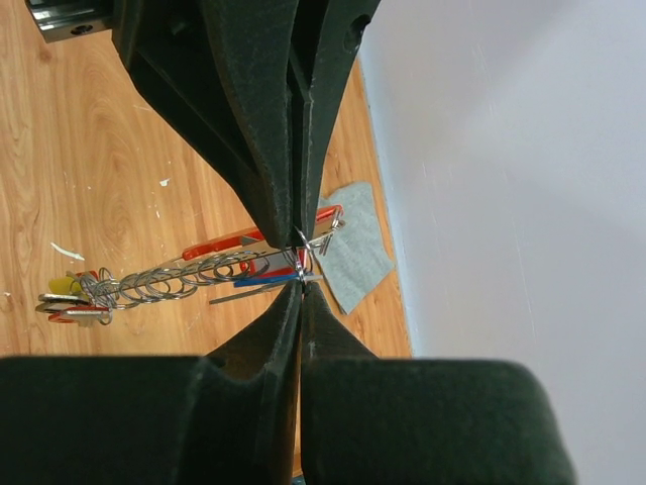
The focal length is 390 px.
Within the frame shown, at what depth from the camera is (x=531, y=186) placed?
2.184ft

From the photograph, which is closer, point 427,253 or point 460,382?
point 460,382

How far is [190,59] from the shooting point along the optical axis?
0.362 ft

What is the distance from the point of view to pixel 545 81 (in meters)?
0.639

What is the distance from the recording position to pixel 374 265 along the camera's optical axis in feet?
2.435

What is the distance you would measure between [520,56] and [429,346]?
0.567 m

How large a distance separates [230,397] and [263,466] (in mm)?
27

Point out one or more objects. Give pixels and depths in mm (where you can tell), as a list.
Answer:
- grey cloth square [359,253]: 712 mm
- blue-headed key [261,281]: 161 mm
- small silvery ring [301,259]

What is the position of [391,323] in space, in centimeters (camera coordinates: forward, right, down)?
(78.3, 14.2, 16.7)

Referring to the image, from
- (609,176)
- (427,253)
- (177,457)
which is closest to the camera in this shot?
(177,457)

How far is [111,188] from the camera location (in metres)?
0.437

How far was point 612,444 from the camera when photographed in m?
0.618

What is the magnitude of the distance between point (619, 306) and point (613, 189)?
18.0cm

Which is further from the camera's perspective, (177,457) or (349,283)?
(349,283)

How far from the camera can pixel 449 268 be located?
30.50 inches

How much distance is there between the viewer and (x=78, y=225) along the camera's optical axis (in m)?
0.407

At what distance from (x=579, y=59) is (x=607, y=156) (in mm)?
158

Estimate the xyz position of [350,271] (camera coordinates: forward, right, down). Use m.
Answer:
(0.694, 0.054, 0.055)
